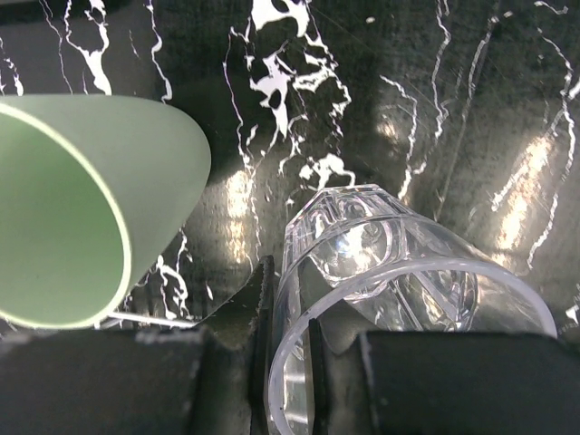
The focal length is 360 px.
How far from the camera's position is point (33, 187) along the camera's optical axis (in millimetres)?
143

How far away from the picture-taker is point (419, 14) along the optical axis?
0.521ft

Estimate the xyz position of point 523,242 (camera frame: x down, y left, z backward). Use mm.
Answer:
(12, -127, -195)

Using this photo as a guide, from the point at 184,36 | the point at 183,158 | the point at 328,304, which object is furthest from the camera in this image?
the point at 184,36

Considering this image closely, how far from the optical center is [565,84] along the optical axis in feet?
0.531

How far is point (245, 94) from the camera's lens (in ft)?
0.603

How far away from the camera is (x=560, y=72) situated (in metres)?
0.160

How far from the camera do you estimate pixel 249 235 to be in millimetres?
217

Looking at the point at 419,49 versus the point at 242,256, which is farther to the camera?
the point at 242,256

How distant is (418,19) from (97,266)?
0.586ft

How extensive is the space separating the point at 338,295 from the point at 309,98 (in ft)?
0.381

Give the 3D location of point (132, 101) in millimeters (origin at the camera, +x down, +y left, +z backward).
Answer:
(-49, 66, -144)

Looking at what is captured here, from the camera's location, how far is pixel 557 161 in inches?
6.91

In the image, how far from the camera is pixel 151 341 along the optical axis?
3.3cm

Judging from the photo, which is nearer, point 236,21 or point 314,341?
point 314,341

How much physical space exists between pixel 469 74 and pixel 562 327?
0.162 meters

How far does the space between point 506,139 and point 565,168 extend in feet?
0.111
